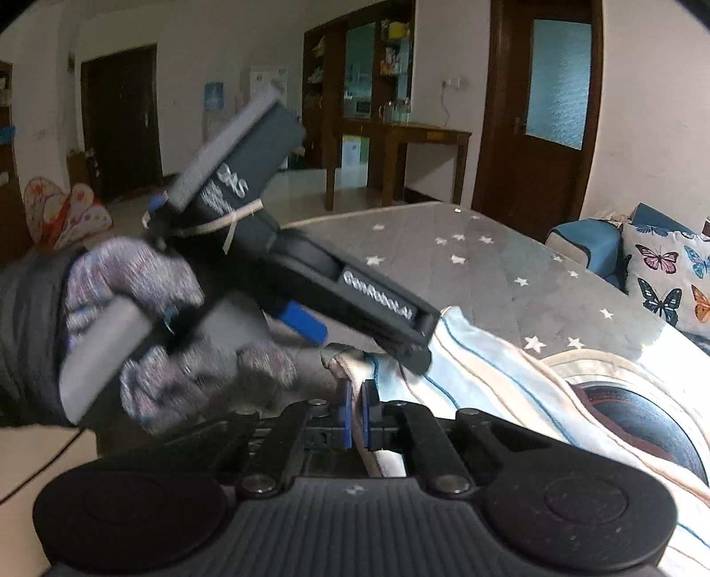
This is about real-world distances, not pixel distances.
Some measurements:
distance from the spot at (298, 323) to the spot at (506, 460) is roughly 218 mm
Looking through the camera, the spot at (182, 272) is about 130 mm away.
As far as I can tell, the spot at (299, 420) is 87 mm from the camera.
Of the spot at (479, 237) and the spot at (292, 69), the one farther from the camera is the spot at (292, 69).
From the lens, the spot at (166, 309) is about 126 mm away.
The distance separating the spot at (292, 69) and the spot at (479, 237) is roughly 4550 mm.
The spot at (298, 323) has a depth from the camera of 264 mm.
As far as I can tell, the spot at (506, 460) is 61 mm from the camera.
